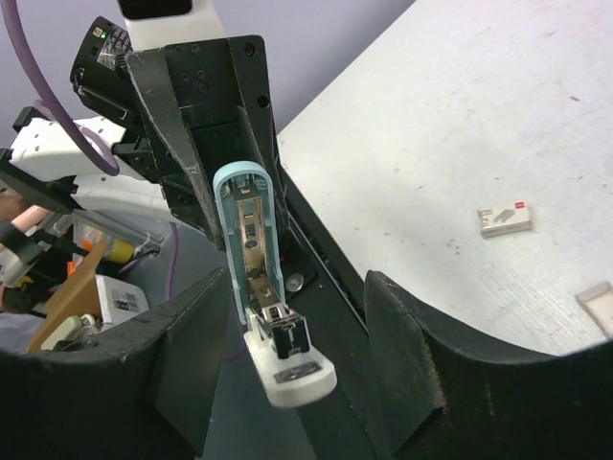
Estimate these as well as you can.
Given 8 inches, is the point at x=353, y=368 nearer the camera than that?
No.
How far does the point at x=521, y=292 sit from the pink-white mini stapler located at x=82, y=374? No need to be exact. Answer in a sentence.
I can't see the pink-white mini stapler here.
Distance of the stapler from the lens? No need to be exact. Tell me briefly.
Around 8 inches.
Camera distance of the point at x=226, y=131? No need to be exact. Answer in a sentence.
That's 10 inches.
